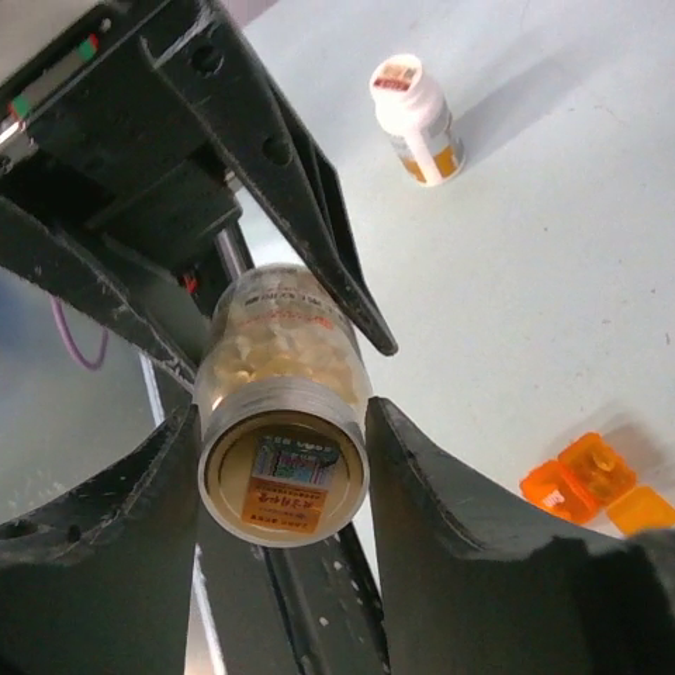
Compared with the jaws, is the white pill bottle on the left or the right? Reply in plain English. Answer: Right, that's it.
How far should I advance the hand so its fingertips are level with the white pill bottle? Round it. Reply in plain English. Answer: I'd say 0.32 m.
